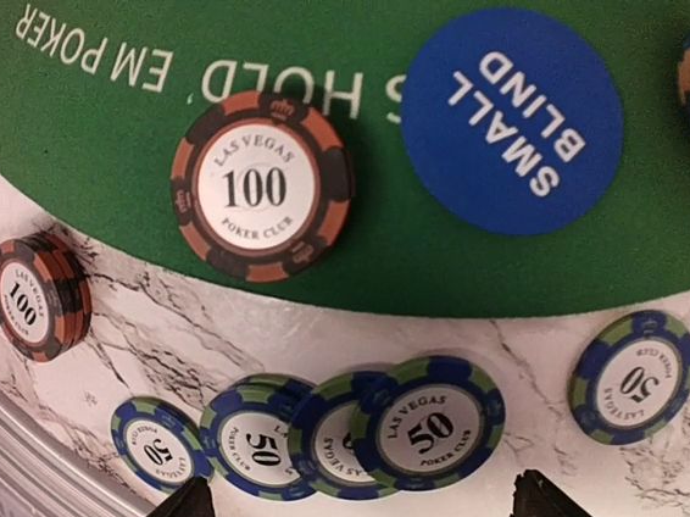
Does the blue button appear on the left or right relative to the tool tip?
right
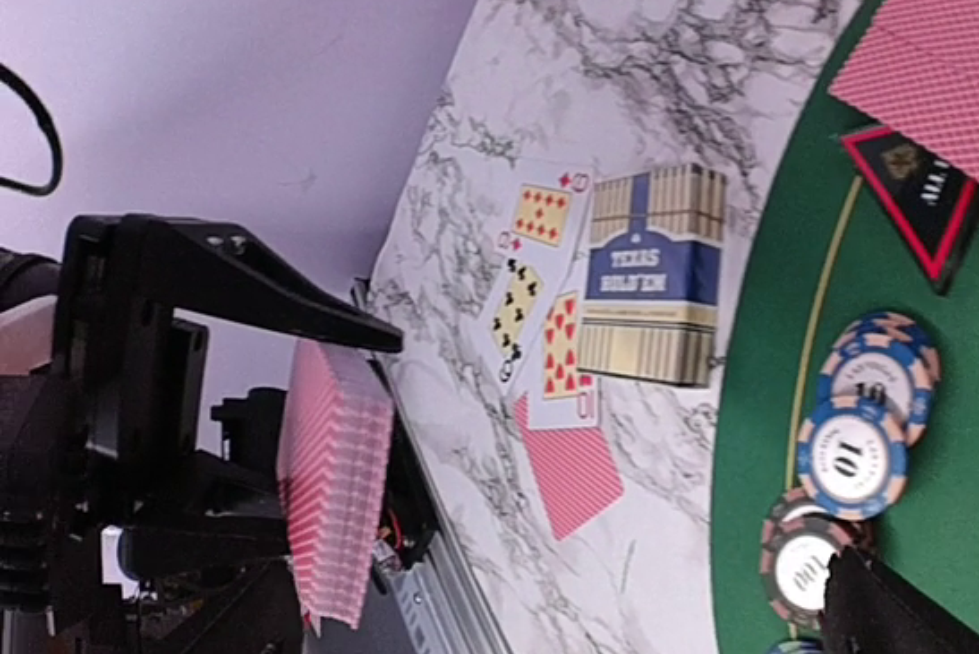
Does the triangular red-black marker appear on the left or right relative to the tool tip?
right
